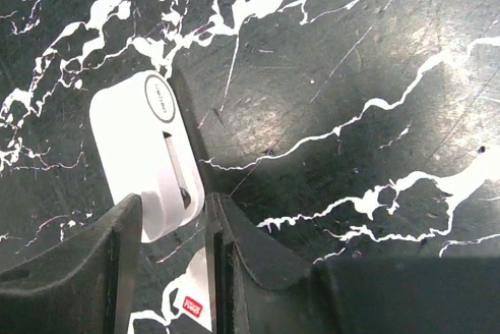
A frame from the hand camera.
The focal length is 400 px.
Query: How far left or right should I steer the arm to line up with the red label?
Result: Right by 0.005 m.
